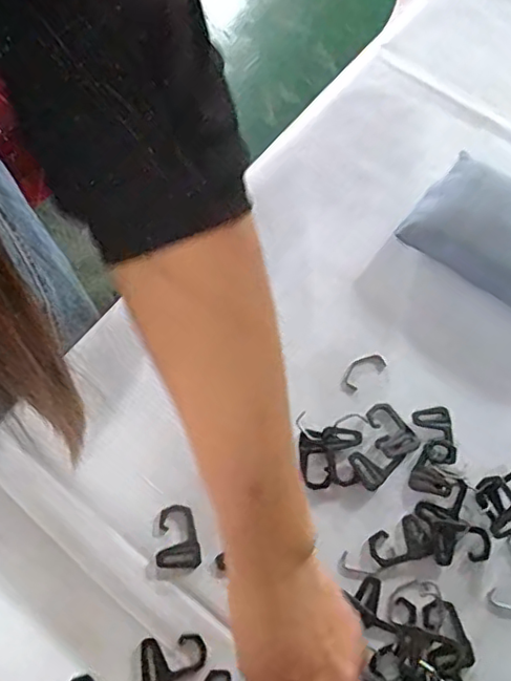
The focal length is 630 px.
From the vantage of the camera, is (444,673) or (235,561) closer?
(235,561)

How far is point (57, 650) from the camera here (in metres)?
0.41

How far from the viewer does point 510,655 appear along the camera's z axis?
40.7cm

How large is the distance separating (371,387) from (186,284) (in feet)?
0.84

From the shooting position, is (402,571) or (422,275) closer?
(402,571)

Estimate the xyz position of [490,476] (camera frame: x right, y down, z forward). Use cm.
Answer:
(17.1, 9.9, 45.1)

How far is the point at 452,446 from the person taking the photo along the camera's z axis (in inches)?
18.13

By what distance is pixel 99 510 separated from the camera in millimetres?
443

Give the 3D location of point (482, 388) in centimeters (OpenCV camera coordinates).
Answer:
(17.7, 3.8, 48.4)

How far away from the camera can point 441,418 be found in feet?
1.54

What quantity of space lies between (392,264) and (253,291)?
0.27 metres

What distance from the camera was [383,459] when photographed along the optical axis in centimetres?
45.5

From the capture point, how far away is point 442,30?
25.35 inches

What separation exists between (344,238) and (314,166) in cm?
8.9

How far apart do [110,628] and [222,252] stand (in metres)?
0.28

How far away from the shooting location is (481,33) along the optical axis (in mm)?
637

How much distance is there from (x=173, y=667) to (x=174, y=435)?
15.2 centimetres

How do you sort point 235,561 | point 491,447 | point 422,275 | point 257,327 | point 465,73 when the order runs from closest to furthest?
point 257,327
point 235,561
point 491,447
point 422,275
point 465,73

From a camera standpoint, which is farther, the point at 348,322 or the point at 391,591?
the point at 348,322

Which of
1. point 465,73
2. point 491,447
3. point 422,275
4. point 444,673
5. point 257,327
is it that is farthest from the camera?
point 465,73

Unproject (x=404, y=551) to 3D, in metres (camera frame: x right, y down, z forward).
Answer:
(0.104, 0.148, 0.434)

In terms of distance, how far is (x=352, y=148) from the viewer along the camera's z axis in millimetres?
580

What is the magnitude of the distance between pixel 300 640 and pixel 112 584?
163mm
